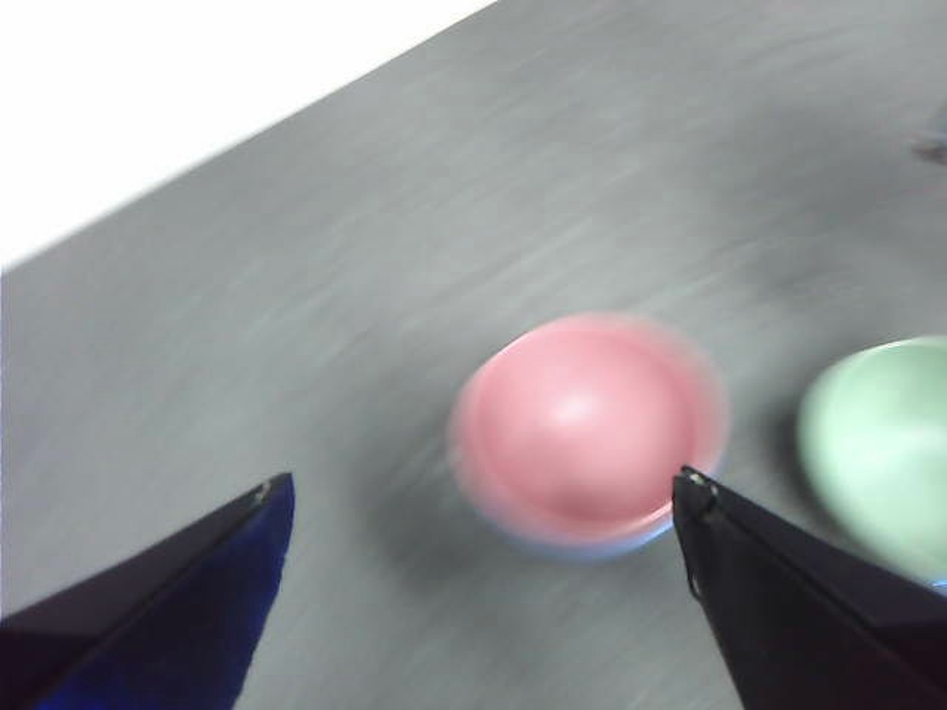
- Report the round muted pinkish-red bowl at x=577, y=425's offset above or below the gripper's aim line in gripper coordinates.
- Down: 14.4 cm.
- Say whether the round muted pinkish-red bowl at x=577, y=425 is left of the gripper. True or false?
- False.
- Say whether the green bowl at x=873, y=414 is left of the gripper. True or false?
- False.
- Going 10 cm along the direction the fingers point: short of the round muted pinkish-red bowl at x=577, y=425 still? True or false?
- True.
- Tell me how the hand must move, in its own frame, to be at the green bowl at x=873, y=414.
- Right: 26.6 cm, down: 12.8 cm and forward: 30.4 cm.
